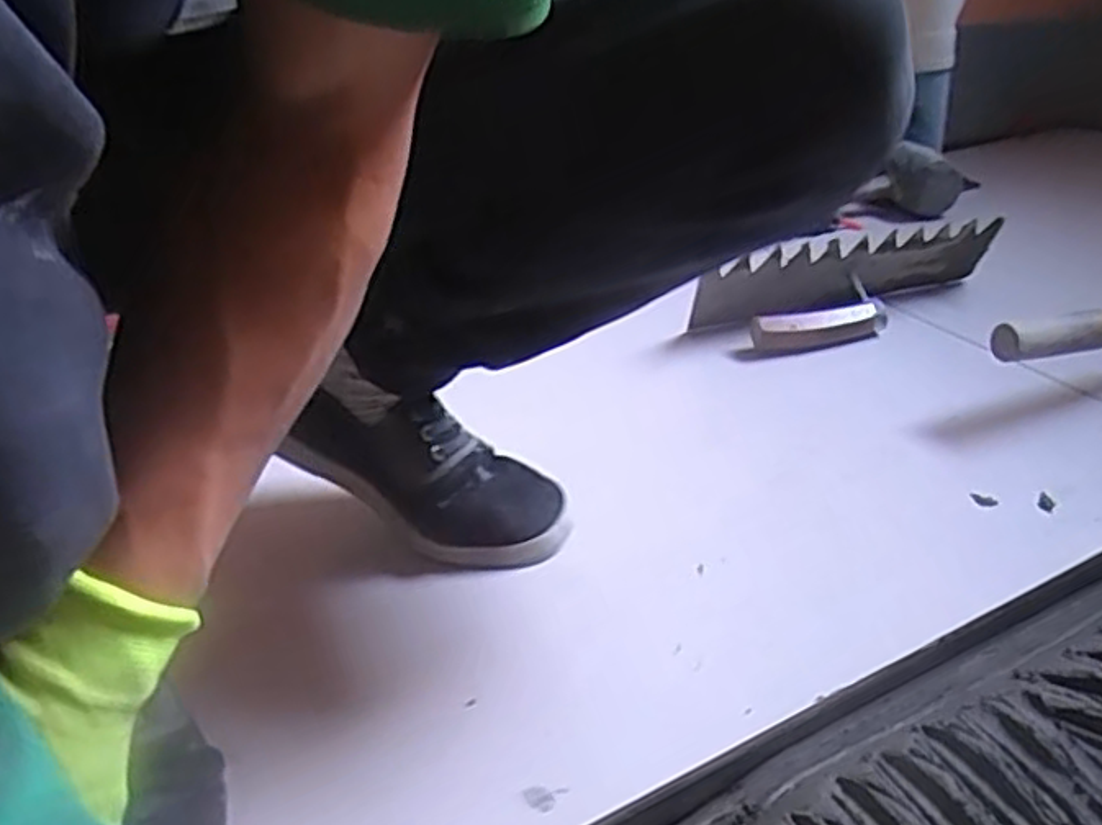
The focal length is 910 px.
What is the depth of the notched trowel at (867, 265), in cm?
89.3
